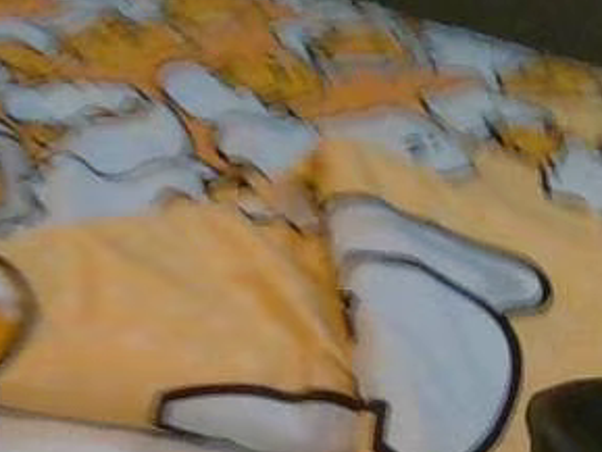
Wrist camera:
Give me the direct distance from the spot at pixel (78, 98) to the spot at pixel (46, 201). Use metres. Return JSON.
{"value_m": 0.187}
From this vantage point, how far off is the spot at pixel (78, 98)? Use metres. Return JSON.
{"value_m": 0.698}
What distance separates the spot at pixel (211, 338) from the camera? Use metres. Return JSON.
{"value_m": 0.379}
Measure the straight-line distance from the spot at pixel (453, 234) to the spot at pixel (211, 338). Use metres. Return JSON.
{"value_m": 0.131}
